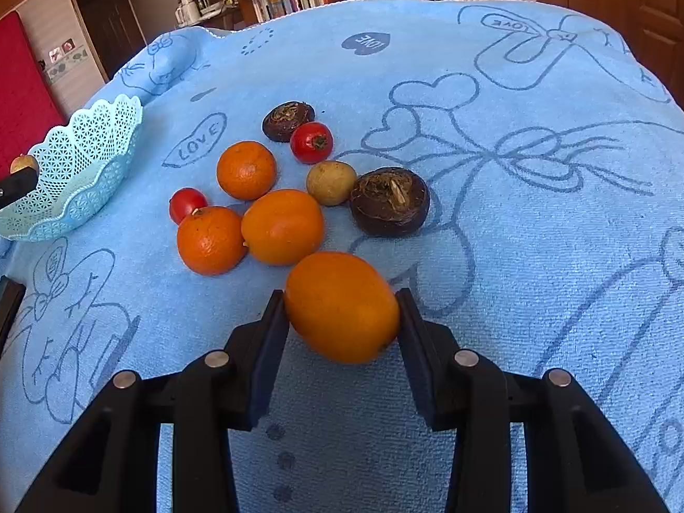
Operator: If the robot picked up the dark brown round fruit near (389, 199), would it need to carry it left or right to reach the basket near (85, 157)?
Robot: left
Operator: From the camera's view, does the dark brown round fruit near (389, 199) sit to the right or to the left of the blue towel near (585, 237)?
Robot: left
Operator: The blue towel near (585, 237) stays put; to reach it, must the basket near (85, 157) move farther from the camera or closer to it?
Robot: closer
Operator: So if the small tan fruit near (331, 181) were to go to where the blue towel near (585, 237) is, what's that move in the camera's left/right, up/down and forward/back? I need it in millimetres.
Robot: right: 130, down: 30 and back: 45
